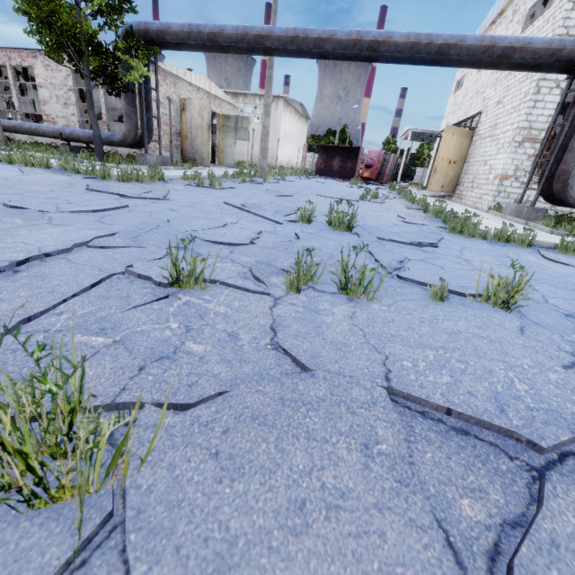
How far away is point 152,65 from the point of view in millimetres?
15617

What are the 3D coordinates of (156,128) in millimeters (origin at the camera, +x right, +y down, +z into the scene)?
(-7680, -9316, 16891)

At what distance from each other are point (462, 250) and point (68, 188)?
297 inches

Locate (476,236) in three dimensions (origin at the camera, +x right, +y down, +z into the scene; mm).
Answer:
(4009, -1076, 6094)

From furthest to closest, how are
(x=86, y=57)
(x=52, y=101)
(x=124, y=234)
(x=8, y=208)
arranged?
(x=52, y=101)
(x=86, y=57)
(x=8, y=208)
(x=124, y=234)

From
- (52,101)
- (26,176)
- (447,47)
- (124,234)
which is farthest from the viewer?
(52,101)

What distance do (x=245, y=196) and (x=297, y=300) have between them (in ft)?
21.2

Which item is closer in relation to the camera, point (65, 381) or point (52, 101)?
point (65, 381)

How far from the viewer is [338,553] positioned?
0.79 m

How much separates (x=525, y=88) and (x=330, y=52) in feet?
31.0

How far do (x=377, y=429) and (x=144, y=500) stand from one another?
84 cm

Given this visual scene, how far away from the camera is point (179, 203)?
18.7ft

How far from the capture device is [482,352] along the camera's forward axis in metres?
1.77

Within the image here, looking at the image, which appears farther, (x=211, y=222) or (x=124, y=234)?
(x=211, y=222)

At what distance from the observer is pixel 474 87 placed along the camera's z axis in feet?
66.9

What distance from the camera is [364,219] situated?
6688 mm

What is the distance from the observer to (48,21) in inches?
359

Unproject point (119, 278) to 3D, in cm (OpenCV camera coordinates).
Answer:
(-127, -6, 217)

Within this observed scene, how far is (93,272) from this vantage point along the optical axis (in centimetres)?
222

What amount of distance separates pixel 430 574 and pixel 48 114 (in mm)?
24557

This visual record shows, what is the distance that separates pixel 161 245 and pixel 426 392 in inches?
109

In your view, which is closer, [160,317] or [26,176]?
[160,317]

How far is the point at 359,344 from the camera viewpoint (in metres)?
1.74
